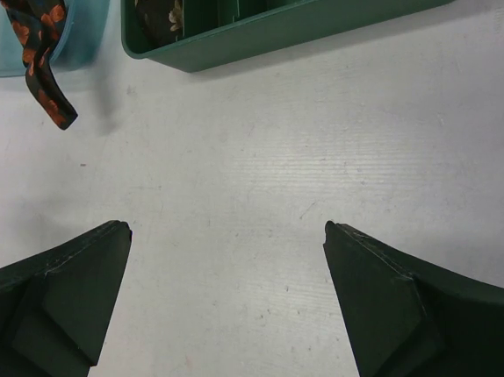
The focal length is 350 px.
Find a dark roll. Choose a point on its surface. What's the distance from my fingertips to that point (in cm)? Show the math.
Where the fingertips would meet: at (220, 208), depth ≈ 14.9 cm
Dark roll: at (159, 0), depth ≈ 34.3 cm
Forward = object depth - fingertip depth = 34.3 - 14.9 = 19.4 cm
Right of the fingertips ≈ -6.5 cm
Down from the fingertips ≈ -18.3 cm
Total distance = sqrt(forward^2 + right^2 + down^2) = sqrt(19.4^2 + (-6.5)^2 + (-18.3)^2) = 27.4 cm
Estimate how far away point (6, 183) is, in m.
0.584
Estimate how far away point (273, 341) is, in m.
0.328
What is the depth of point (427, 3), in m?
0.265
